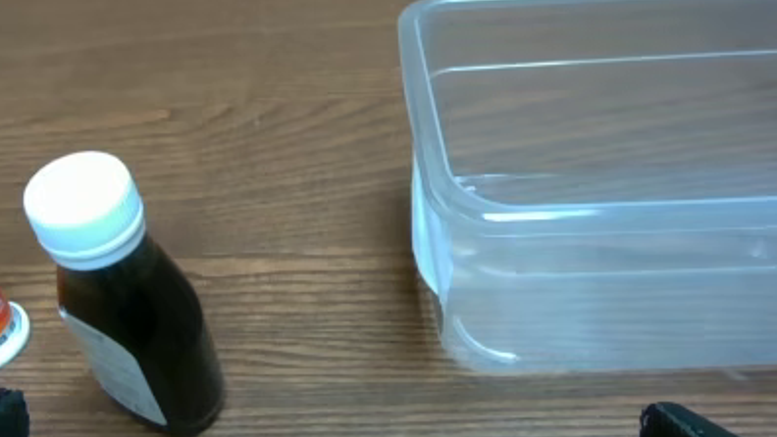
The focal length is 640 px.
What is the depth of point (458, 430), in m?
0.235
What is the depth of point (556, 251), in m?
0.197
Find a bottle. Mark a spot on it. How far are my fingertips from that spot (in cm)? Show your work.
Where the fingertips would meet: pixel (323, 426), depth ≈ 9.5 cm
Bottle: pixel (128, 304), depth ≈ 19.0 cm
Forward = object depth - fingertip depth = 19.0 - 9.5 = 9.5 cm
Right of the fingertips ≈ -5.9 cm
Down from the fingertips ≈ -0.3 cm
Total distance = √(forward² + right² + down²) = √(9.5² + (-5.9)² + (-0.3)²) = 11.2 cm
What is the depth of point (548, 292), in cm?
21.2
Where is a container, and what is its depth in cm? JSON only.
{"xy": [656, 230], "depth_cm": 18.4}
